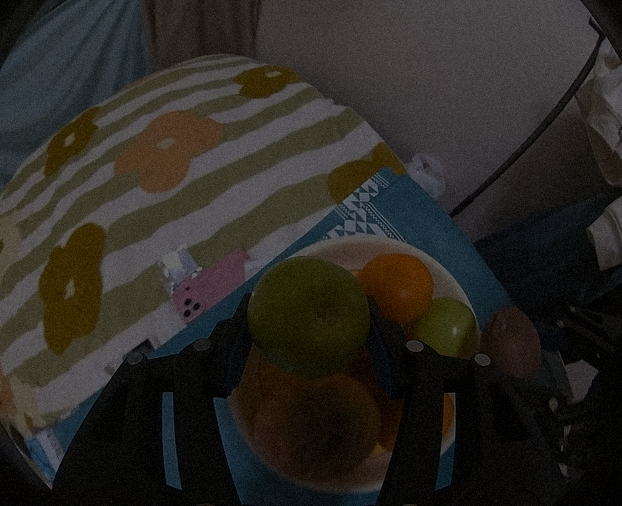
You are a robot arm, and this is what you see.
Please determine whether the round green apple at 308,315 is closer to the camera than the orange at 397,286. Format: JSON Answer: {"answer": true}
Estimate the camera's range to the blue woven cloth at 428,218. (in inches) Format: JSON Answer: {"answer_in": 9.4}
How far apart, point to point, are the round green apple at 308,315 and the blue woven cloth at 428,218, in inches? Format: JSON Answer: {"answer_in": 8.3}
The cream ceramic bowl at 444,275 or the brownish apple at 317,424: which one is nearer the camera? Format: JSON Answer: {"answer": "brownish apple"}
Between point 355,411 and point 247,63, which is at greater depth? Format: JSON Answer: {"answer": "point 247,63"}
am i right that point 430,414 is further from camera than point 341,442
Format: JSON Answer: {"answer": false}
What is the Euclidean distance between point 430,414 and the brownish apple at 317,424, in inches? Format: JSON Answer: {"answer_in": 2.6}
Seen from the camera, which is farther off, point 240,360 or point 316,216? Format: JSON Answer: {"answer": "point 316,216"}
